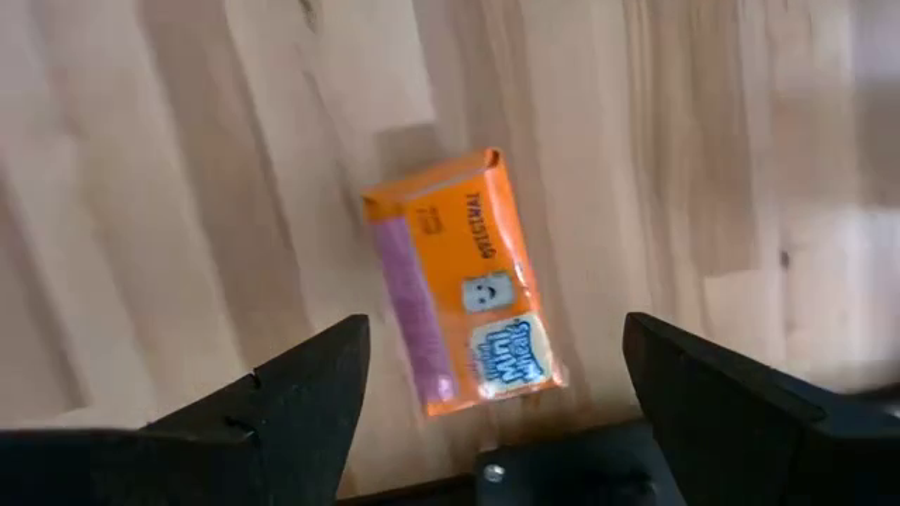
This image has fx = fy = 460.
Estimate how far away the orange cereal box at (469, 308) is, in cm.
13.1
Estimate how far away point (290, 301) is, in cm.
25.0
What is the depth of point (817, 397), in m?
0.065
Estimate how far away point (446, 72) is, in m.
0.233
